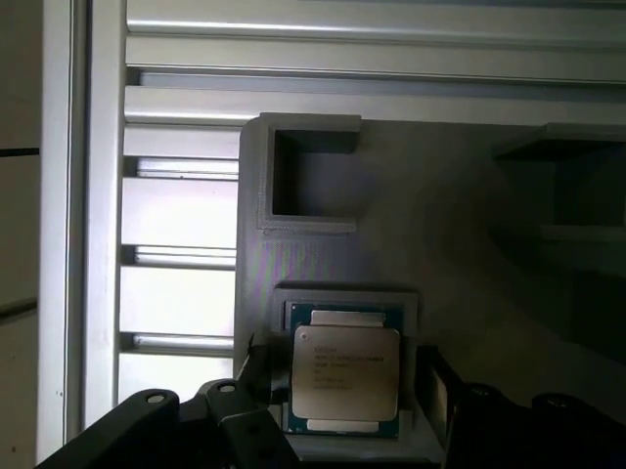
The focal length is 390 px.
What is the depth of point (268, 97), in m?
0.168
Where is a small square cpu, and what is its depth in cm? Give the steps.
Location: (346, 346)
Endpoints: (342, 432), (346, 305)
Size in the image = sqrt((346 - 342)^2 + (432 - 305)^2) = 127 px
Actual size: about 5.2 cm
Depth = focal length * actual size / size in the image = 390 * 5.2 / 127 = 16.0 cm
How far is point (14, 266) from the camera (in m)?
1.004
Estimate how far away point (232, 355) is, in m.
0.173
